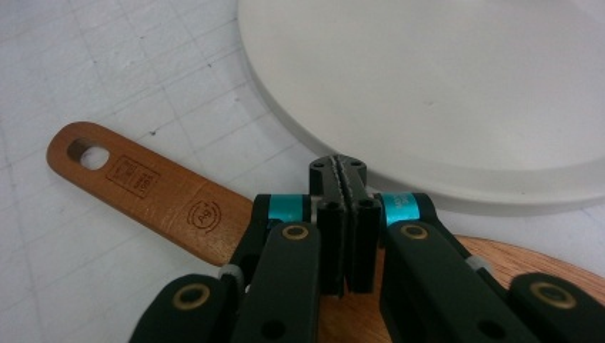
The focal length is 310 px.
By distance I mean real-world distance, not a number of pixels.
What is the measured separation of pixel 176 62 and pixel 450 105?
0.122 m

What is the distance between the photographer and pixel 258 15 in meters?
0.140

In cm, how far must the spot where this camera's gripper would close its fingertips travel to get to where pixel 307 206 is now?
3.8

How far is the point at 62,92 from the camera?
0.476ft

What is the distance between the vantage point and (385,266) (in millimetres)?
68

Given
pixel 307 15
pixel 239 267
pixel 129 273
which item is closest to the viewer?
pixel 239 267

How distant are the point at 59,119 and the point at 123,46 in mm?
46

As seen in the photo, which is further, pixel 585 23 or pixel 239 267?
pixel 585 23

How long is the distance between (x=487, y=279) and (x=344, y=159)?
52 mm

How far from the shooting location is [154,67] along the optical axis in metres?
0.146

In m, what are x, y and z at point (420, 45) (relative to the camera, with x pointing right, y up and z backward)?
(0.048, 0.051, -0.126)

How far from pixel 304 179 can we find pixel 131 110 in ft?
0.278

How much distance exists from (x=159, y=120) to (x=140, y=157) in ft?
0.074

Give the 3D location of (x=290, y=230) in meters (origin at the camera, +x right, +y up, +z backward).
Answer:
(-0.003, -0.013, -0.066)

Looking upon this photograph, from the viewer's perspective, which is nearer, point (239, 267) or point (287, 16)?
point (239, 267)

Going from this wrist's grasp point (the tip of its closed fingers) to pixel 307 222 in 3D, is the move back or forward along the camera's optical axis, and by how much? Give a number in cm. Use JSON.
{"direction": "back", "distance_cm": 3.9}

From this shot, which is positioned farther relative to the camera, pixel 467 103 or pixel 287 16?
pixel 287 16

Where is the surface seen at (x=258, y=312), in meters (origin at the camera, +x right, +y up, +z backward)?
(-0.007, -0.021, -0.046)

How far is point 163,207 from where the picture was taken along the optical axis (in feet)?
0.363

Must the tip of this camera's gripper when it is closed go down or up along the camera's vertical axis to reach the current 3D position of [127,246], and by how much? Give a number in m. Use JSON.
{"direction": "down", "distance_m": 0.021}

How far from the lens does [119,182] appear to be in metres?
0.117

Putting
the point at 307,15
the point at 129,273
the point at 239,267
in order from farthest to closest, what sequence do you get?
1. the point at 307,15
2. the point at 129,273
3. the point at 239,267

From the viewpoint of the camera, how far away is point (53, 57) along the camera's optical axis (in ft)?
0.507

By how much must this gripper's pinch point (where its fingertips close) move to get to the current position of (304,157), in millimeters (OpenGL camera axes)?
(-8, 11, -9)

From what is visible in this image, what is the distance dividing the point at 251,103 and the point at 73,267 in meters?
0.091

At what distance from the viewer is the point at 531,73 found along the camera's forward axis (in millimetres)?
116

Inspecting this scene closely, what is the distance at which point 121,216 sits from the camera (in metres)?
0.118
